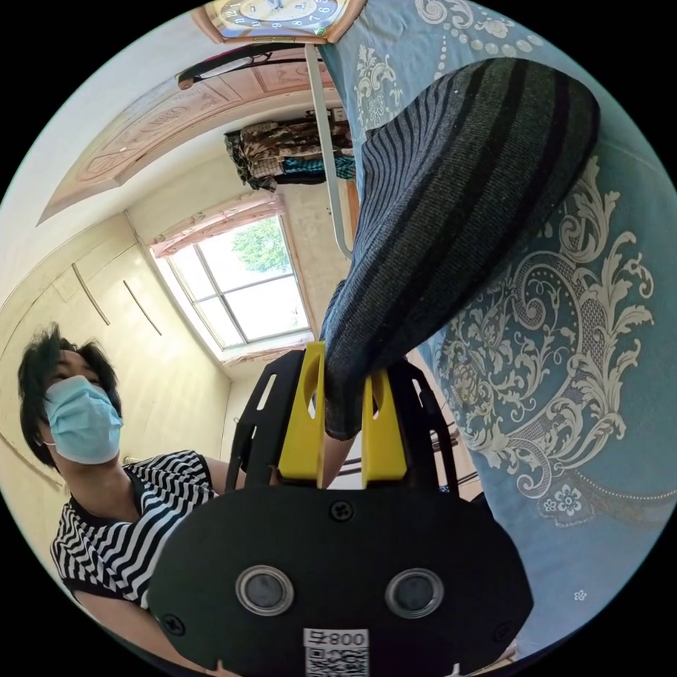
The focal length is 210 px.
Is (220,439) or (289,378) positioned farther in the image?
(220,439)

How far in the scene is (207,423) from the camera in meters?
2.773

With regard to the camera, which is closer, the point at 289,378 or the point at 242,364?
the point at 289,378

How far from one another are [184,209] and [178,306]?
148.4cm

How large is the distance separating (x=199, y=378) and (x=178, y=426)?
910 millimetres

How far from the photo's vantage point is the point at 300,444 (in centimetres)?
6.5

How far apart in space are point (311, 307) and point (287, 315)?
49.3 centimetres

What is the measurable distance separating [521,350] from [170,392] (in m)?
3.292

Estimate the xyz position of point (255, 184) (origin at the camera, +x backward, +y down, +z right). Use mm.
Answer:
(-1363, -1260, -676)

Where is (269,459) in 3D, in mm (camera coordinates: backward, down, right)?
(-59, 39, -23)

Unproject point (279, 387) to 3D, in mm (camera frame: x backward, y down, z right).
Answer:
(-86, 21, -25)

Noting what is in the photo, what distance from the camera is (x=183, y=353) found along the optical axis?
104.40 inches

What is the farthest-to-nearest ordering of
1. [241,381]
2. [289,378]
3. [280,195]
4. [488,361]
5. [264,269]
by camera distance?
[241,381] → [264,269] → [280,195] → [488,361] → [289,378]

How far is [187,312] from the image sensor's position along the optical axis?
2.835 m

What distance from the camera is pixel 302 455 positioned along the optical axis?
0.061 meters

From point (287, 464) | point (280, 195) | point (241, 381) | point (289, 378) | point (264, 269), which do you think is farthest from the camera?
point (241, 381)

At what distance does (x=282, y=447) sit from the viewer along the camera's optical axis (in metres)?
0.064

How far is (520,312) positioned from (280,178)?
6.829 feet

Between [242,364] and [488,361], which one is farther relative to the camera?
[242,364]

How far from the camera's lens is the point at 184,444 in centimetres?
215.9

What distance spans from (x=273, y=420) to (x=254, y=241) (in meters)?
2.873

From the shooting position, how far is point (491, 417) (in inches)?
8.19

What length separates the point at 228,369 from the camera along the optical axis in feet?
11.918
